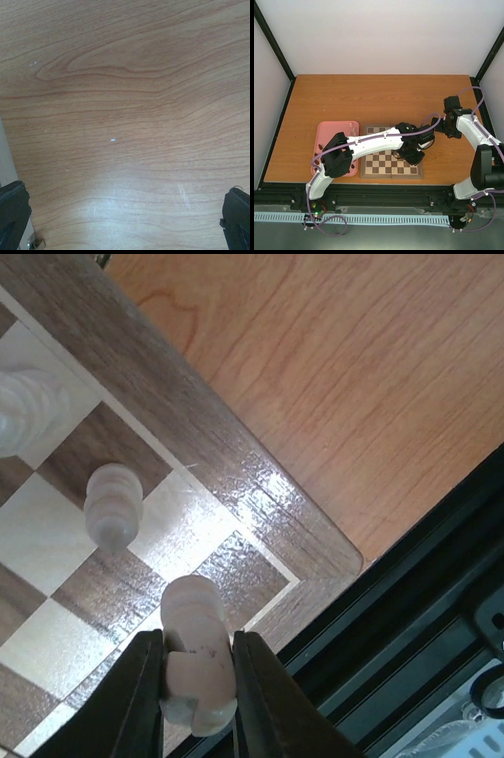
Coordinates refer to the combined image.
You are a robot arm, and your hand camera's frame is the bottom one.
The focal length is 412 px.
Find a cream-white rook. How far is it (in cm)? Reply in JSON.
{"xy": [196, 651], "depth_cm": 8.7}
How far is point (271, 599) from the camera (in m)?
0.153
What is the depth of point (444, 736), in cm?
22.5
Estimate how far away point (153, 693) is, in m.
0.074
